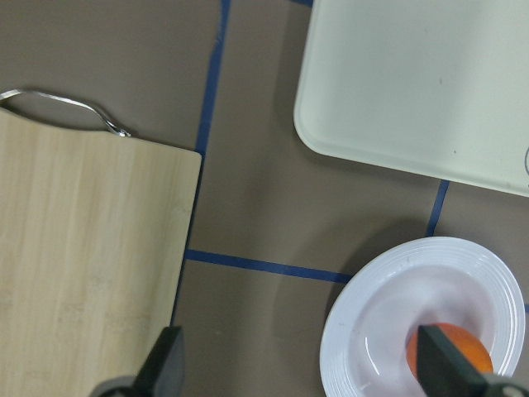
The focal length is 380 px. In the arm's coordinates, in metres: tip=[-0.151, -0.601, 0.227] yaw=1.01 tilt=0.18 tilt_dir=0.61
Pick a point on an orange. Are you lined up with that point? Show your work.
Orange: pixel (469, 345)
Going straight down, the gripper lands at: (242, 220)
Gap right in the image ≈ 0.234 m
Gap up in the image ≈ -0.140 m
Image right, in the arm's axes = (cos(yaw), sin(yaw)) = (cos(1.01), sin(1.01)) = (0.532, 0.847)
Image up, in the arm's axes = (-sin(yaw), cos(yaw)) = (-0.847, 0.532)
Move = gap right × image right + gap up × image up = 0.234 × (0.532, 0.847) + (-0.140) × (-0.847, 0.532) = (0.243, 0.124) m
Goal = tip + move = (-0.151, -0.601) + (0.243, 0.124) = (0.092, -0.477) m
Distance to move = √(0.243² + 0.124²) = 0.273 m
Lined up (within 0.02 m)? 0.273 ≥ 0.02, so no
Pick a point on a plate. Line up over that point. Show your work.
Plate: pixel (428, 280)
Going straight down, the gripper lands at: (242, 220)
Gap right in the image ≈ 0.196 m
Gap up in the image ≈ -0.073 m
Image right, in the arm's axes = (cos(yaw), sin(yaw)) = (cos(1.01), sin(1.01)) = (0.532, 0.847)
Image up, in the arm's axes = (-sin(yaw), cos(yaw)) = (-0.847, 0.532)
Move = gap right × image right + gap up × image up = 0.196 × (0.532, 0.847) + (-0.073) × (-0.847, 0.532) = (0.166, 0.127) m
Goal = tip + move = (-0.151, -0.601) + (0.166, 0.127) = (0.015, -0.474) m
Distance to move = √(0.166² + 0.127²) = 0.209 m
Already lined up (within 0.02 m)? 0.209 ≥ 0.02, so no
